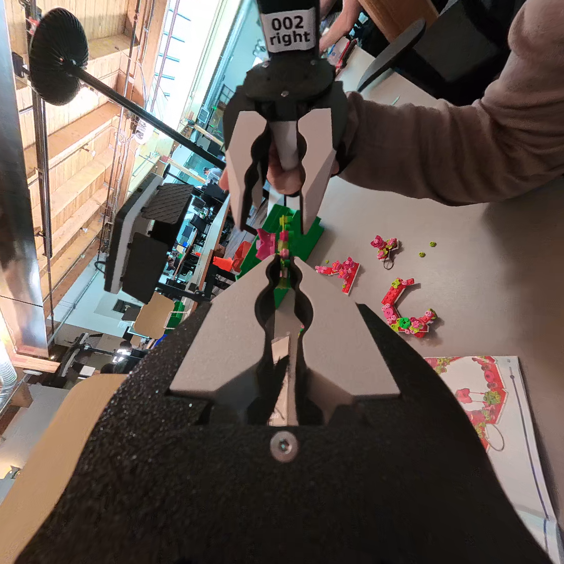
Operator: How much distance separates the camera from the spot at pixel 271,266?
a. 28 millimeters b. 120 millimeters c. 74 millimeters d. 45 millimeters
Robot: b. 120 millimeters
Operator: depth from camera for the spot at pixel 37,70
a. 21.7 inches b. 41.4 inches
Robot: b. 41.4 inches
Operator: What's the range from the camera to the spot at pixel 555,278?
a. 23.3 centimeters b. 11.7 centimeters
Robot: a. 23.3 centimeters
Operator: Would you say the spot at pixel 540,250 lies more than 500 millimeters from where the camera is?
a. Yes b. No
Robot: b. No
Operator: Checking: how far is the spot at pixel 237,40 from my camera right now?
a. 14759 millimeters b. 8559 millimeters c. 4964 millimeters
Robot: c. 4964 millimeters
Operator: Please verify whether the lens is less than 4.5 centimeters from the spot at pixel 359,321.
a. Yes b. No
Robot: b. No
